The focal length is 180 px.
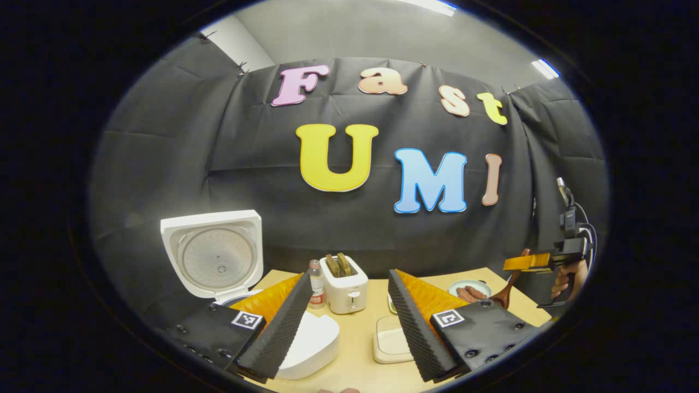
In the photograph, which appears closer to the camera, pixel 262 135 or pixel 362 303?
pixel 362 303

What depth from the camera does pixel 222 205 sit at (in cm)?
74.3

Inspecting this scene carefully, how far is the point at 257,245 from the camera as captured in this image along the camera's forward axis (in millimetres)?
400

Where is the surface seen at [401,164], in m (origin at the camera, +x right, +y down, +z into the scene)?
(0.233, -0.181, 0.732)

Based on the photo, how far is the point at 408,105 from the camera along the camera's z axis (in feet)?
2.281

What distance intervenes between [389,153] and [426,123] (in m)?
0.269

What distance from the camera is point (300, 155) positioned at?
0.725 m

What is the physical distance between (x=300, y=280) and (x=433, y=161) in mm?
797

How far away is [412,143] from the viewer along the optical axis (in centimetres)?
72.0

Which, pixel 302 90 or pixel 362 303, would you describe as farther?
pixel 302 90

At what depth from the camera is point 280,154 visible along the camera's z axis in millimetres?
725

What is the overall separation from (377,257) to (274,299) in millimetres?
757

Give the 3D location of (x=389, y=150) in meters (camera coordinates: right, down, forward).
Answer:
(0.179, -0.252, 0.726)

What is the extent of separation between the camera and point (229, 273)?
1.091 ft

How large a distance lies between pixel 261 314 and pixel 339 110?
838mm

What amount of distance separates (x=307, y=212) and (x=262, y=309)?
69.5 cm

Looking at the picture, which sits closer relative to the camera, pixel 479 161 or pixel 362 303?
pixel 362 303

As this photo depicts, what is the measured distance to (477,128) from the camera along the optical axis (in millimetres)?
695

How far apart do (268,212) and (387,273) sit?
674 millimetres

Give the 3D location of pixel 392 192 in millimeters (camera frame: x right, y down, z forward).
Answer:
(196, -40, 747)

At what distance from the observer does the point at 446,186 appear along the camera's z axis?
73.7cm
